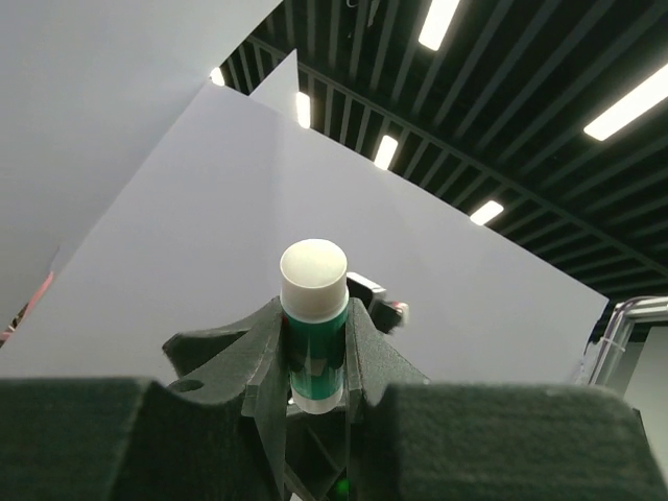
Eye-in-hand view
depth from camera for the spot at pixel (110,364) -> Roughly 793 millimeters.
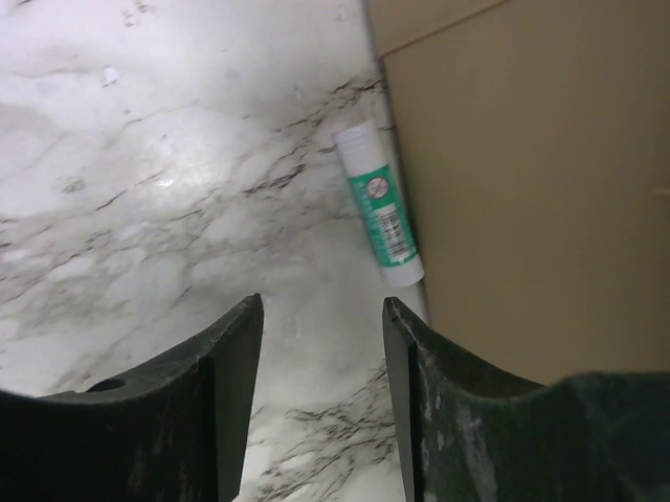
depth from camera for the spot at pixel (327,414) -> Roughly 211 millimeters.
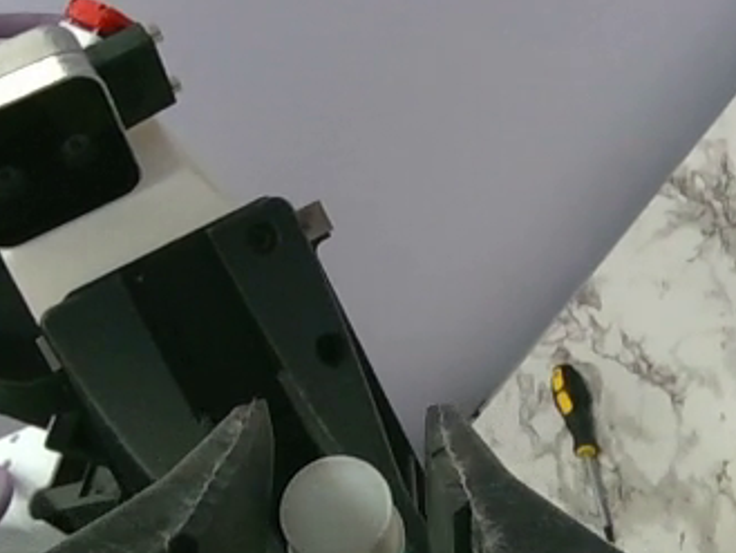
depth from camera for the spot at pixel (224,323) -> Roughly 216 millimeters.
